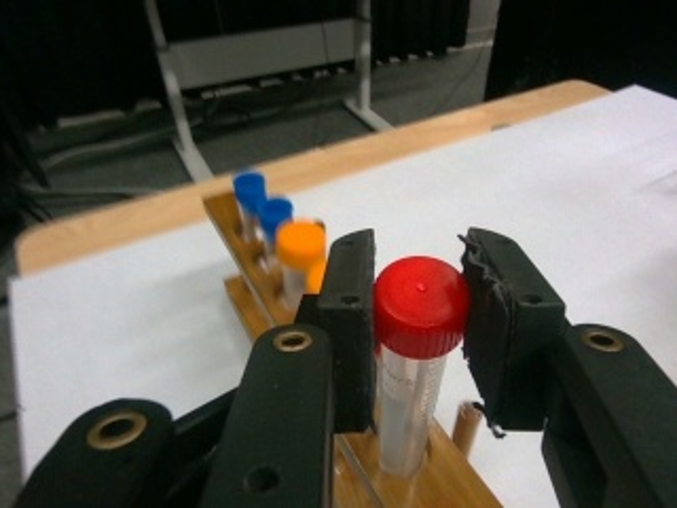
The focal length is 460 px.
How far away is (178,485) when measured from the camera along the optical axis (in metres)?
0.06

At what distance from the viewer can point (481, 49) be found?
2.68m

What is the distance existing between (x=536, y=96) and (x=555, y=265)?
1.362 feet

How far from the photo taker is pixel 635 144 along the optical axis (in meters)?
0.51

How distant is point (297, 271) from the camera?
19.6cm

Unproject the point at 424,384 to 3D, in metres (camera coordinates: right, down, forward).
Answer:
(0.021, 0.031, 0.108)

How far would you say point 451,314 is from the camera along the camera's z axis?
0.09 metres

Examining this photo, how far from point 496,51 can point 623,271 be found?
1397 millimetres

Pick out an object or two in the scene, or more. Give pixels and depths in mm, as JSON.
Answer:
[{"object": "red-capped tube", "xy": [415, 358], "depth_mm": 97}]

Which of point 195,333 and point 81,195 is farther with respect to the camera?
point 81,195

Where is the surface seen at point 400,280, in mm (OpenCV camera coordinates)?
(14, 6, 100)

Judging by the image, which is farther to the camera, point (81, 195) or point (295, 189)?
point (81, 195)

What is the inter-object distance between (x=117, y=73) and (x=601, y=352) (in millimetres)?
2219

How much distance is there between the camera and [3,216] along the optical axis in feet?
4.64

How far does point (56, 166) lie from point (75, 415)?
172.8 centimetres

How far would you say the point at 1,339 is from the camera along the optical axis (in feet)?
3.73

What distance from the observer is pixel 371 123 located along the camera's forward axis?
1.87 meters

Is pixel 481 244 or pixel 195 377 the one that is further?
pixel 195 377
